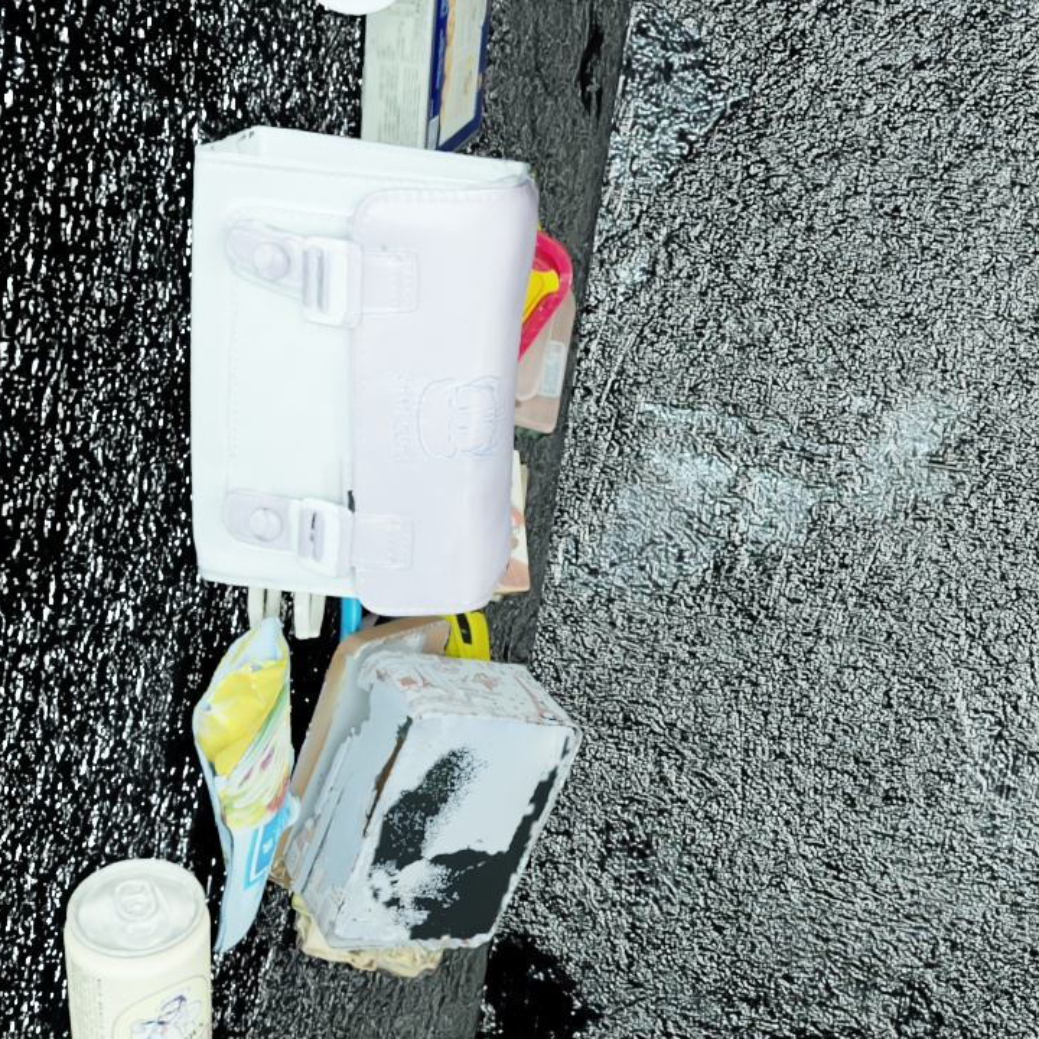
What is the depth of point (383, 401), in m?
0.544
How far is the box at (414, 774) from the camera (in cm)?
86.5
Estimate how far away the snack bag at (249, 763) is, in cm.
72.8
